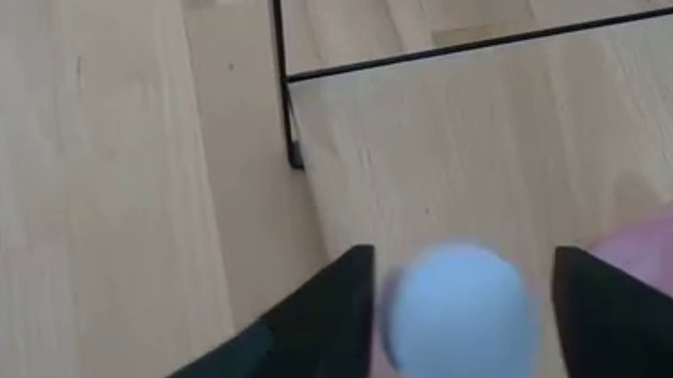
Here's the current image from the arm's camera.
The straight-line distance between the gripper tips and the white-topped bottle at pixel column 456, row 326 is 1cm.
